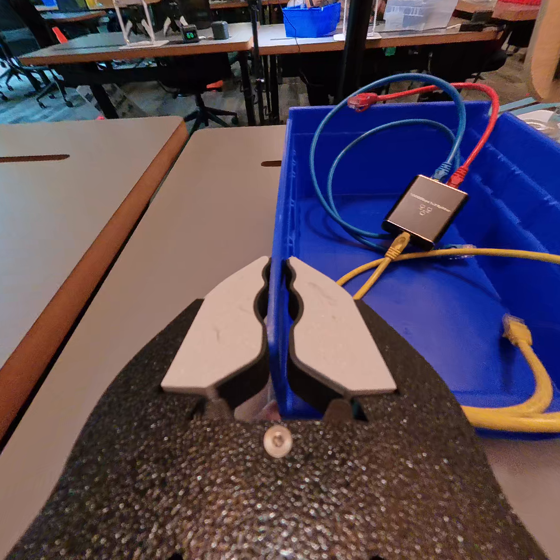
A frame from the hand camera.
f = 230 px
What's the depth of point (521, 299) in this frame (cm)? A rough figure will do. 19 centimeters, roughly.
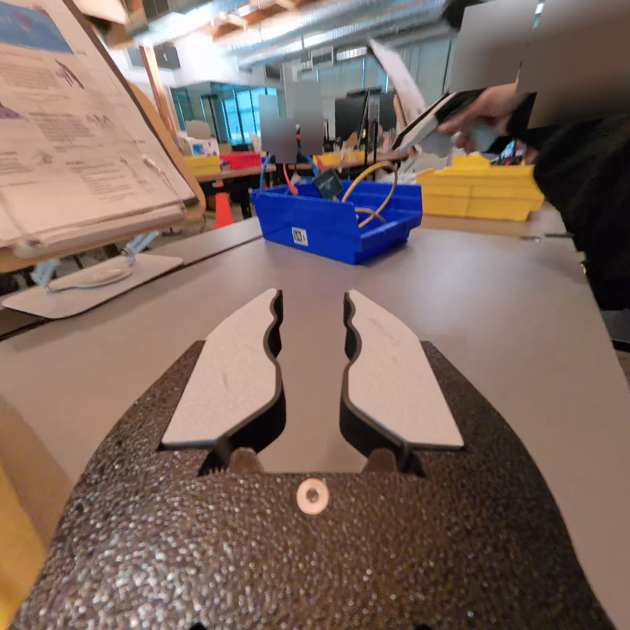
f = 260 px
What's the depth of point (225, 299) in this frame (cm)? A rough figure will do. 38 centimeters, roughly.
